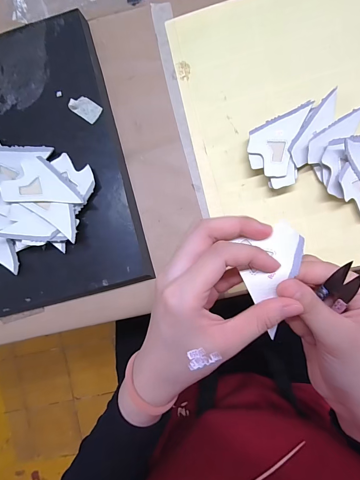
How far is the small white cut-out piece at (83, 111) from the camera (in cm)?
31.7
